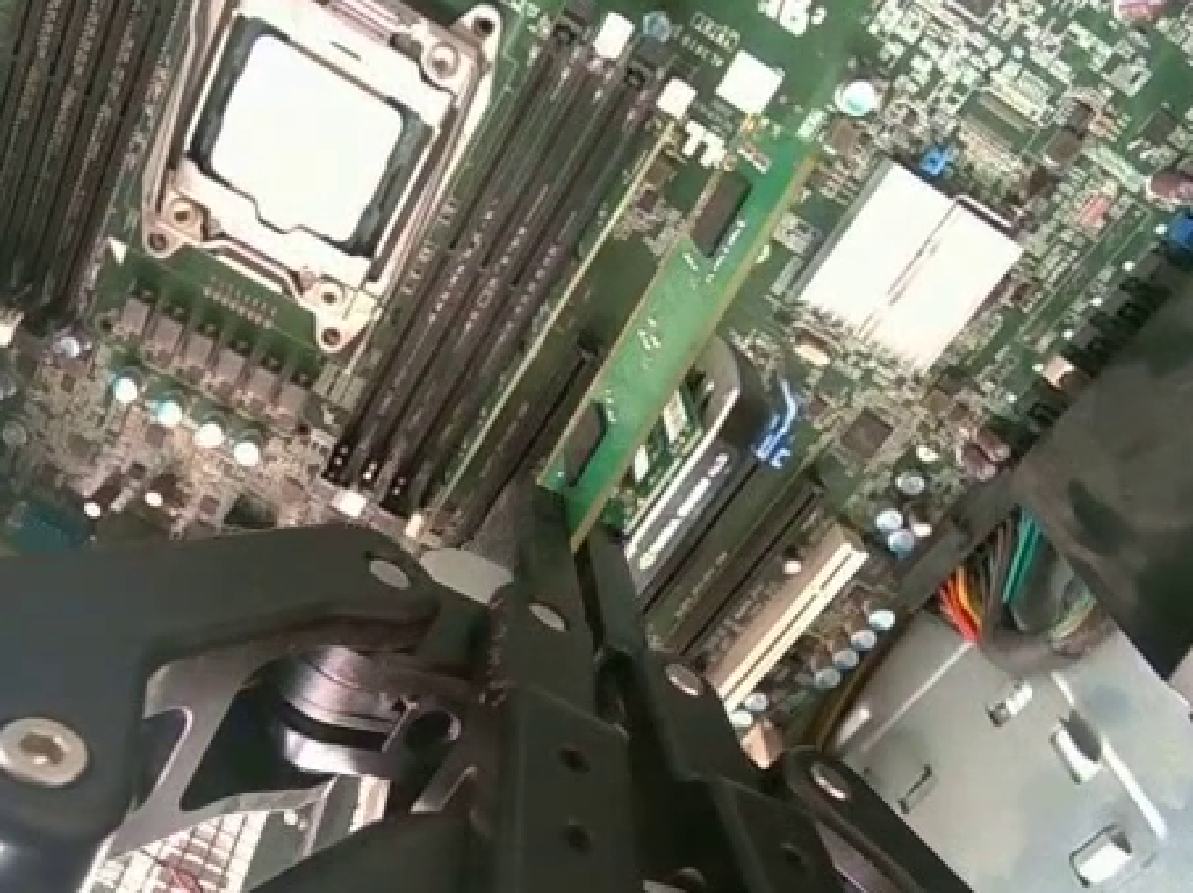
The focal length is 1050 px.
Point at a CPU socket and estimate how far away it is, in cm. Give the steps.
Pixel: (330, 106)
Edge pixels: (172, 105), (446, 190)
Apparent size = sqrt((446 - 172)^2 + (190 - 105)^2) = 287 px
Actual size ≈ 7.7 cm
Depth = focal length * actual size / apparent size = 1050 * 7.7 / 287 = 28.2 cm
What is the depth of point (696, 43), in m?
0.265
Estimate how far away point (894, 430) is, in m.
0.314
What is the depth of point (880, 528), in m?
0.323
